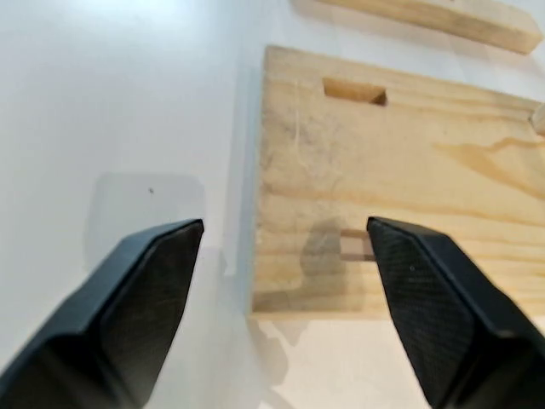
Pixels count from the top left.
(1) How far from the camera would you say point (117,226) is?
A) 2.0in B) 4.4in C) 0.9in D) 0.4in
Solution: B
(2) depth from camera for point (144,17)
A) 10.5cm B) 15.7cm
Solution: B
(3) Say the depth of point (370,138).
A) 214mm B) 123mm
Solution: B
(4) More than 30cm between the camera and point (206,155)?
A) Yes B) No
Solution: B
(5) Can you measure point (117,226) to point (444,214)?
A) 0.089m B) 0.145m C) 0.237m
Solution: B
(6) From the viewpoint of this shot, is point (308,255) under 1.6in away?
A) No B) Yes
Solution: A
